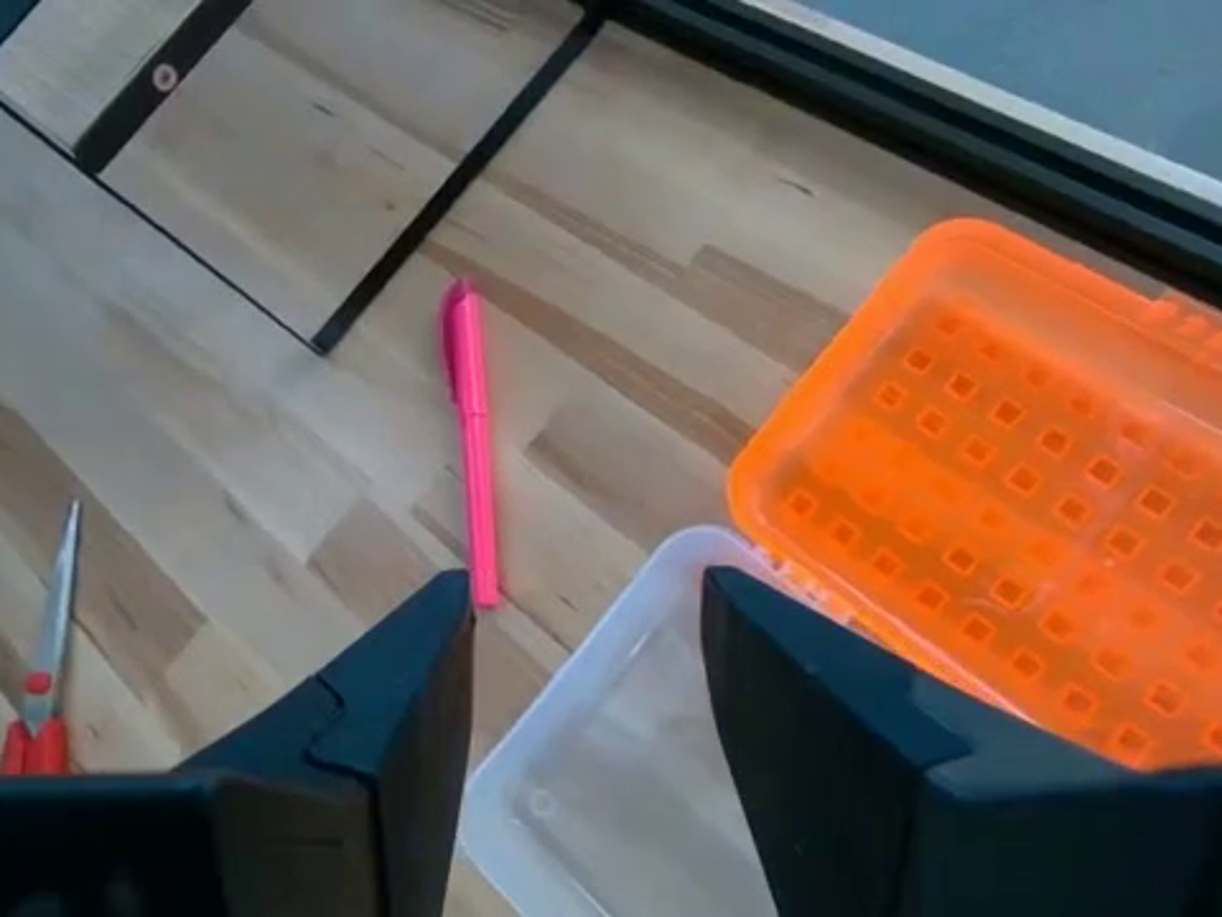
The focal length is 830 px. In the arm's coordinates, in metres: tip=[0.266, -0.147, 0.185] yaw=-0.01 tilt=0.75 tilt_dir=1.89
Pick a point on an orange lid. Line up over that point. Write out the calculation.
Orange lid: pixel (1024, 469)
Where the gripper would land: (715, 698)
Gap right in the image ≈ 0.110 m
Gap up in the image ≈ 0.073 m
Image right, in the arm's axes = (cos(yaw), sin(yaw)) = (cos(-0.01), sin(-0.01)) = (1.000, -0.010)
Image up, in the arm's axes = (-sin(yaw), cos(yaw)) = (0.010, 1.000)
Move = gap right × image right + gap up × image up = 0.110 × (1.000, -0.010) + 0.073 × (0.010, 1.000) = (0.111, 0.072) m
New position = tip + move = (0.266, -0.147) + (0.111, 0.072) = (0.377, -0.075) m
Distance to move = √(0.111² + 0.072²) = 0.132 m
Lined up already (within 0.02 m)? 0.132 ≥ 0.02, so no
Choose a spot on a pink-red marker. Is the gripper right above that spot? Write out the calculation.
Pink-red marker: pixel (459, 314)
Where the gripper would land: (715, 698)
Gap right in the image ≈ -0.093 m
Gap up in the image ≈ 0.155 m
Image right, in the arm's axes = (cos(yaw), sin(yaw)) = (cos(-0.01), sin(-0.01)) = (1.000, -0.010)
Image up, in the arm's axes = (-sin(yaw), cos(yaw)) = (0.010, 1.000)
Move = gap right × image right + gap up × image up = -0.093 × (1.000, -0.010) + 0.155 × (0.010, 1.000) = (-0.091, 0.156) m
New position = tip + move = (0.266, -0.147) + (-0.091, 0.156) = (0.175, 0.009) m
Distance to move = √((-0.091)² + 0.156²) = 0.181 m
Lined up (within 0.02 m)? 0.181 ≥ 0.02, so no
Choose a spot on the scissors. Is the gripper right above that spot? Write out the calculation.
Scissors: pixel (34, 742)
Where the gripper would land: (715, 698)
Gap right in the image ≈ -0.278 m
Gap up in the image ≈ -0.017 m
Image right, in the arm's axes = (cos(yaw), sin(yaw)) = (cos(-0.01), sin(-0.01)) = (1.000, -0.010)
Image up, in the arm's axes = (-sin(yaw), cos(yaw)) = (0.010, 1.000)
Move = gap right × image right + gap up × image up = -0.278 × (1.000, -0.010) + (-0.017) × (0.010, 1.000) = (-0.278, -0.014) m
New position = tip + move = (0.266, -0.147) + (-0.278, -0.014) = (-0.012, -0.161) m
Distance to move = √((-0.278)² + (-0.014)²) = 0.278 m
Lined up (within 0.02 m)? 0.278 ≥ 0.02, so no
